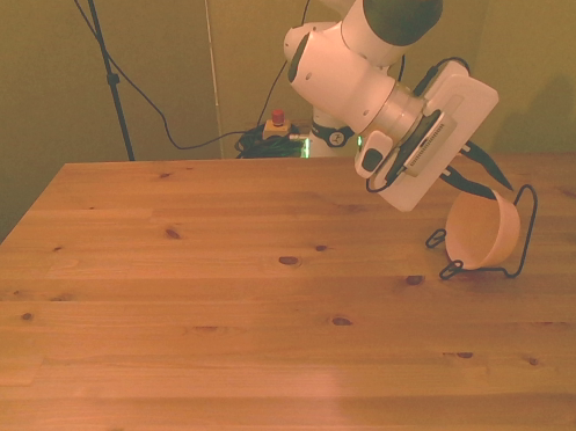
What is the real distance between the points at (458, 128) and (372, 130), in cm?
11.3
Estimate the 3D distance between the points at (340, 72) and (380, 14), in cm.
8.1
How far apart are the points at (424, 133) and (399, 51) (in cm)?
11.3
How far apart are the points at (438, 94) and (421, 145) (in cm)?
6.9
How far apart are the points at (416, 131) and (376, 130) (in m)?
0.053
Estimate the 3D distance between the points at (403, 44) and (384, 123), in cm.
10.1
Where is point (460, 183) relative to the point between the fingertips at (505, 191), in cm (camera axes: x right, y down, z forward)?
-6.5, -1.1, -0.6
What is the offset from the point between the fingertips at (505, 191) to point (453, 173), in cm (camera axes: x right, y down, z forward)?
-7.6, -2.5, -0.9
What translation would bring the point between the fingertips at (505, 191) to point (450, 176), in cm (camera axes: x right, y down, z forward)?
-8.0, -2.1, -0.7
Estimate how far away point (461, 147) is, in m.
0.616
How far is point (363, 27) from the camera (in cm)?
58.1
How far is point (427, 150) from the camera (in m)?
0.616
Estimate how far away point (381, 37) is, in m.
0.572
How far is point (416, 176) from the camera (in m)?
0.629
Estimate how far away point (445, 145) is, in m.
0.610
